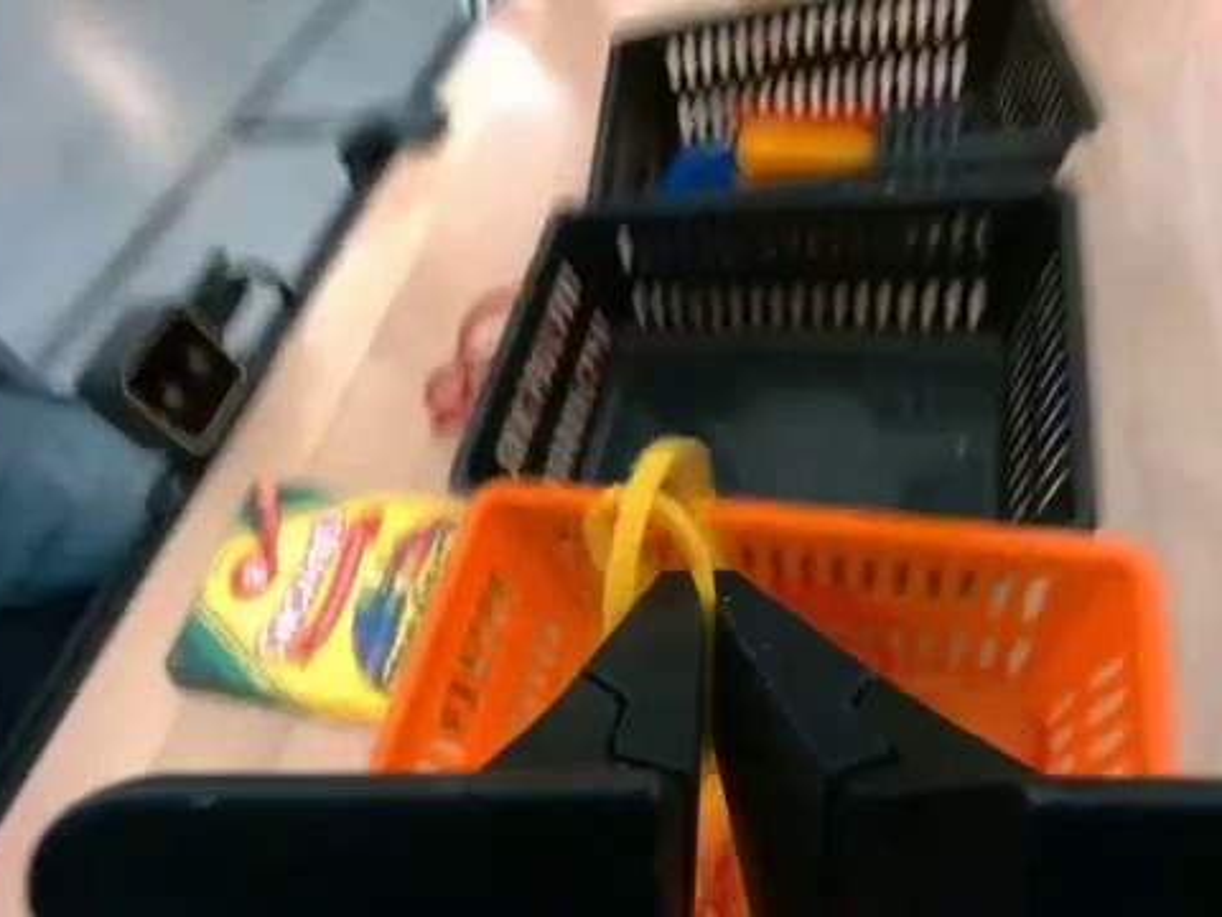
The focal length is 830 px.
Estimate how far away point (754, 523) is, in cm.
18.6
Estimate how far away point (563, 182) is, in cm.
37.7
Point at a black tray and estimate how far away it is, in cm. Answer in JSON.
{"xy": [973, 85], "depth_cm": 32.8}
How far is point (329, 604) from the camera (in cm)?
26.2
